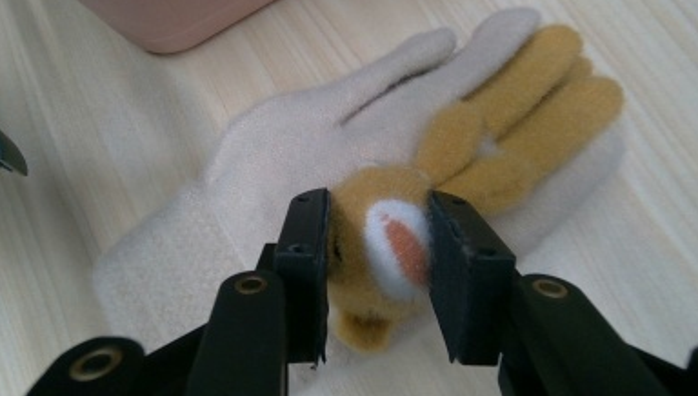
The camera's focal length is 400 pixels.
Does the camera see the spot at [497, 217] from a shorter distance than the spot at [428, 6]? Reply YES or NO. YES
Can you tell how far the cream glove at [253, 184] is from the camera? The range from the camera to the cream glove at [253, 184] is 106 mm.
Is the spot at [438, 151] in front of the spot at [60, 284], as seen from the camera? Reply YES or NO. YES
